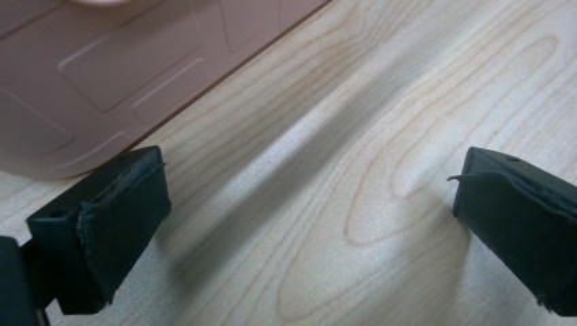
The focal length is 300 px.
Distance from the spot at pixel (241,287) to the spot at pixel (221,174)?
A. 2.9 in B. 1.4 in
B
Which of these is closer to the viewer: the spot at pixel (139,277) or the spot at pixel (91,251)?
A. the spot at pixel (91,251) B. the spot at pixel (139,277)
A
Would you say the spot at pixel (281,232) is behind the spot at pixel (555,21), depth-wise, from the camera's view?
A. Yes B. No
B
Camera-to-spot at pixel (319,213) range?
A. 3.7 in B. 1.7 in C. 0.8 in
A
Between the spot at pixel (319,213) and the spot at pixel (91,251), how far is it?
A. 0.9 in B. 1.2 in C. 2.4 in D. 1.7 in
C
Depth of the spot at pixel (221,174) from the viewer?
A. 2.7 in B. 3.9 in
B
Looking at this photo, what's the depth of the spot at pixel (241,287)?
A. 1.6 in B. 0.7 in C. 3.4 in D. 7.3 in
C
